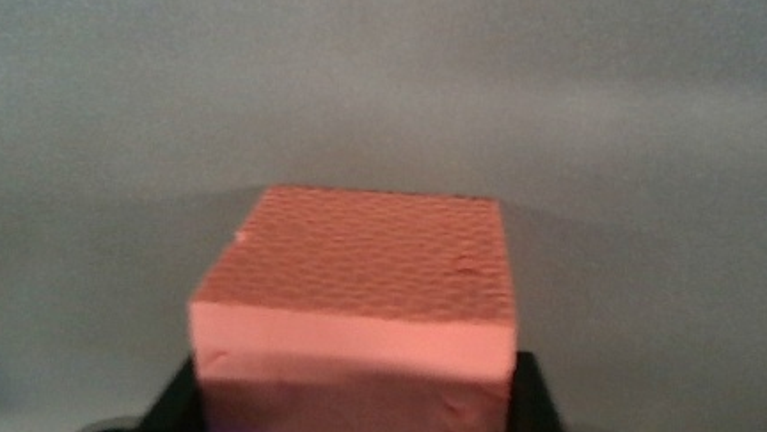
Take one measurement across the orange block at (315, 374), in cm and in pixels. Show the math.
True span ≈ 5.9 cm
Edge pixels: (197, 374), (510, 374)
Apparent span = 510 - 197 = 313 px
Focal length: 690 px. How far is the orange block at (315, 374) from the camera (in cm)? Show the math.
Depth = focal length · true span / apparent span = 690 · 5.9 / 313 = 13.0 cm
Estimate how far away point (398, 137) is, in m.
0.175
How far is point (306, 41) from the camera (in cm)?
16.9
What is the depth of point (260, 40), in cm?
17.0
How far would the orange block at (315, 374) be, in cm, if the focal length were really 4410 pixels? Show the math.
Depth = focal length · true span / apparent span = 4410 · 5.9 / 313 = 83.1 cm
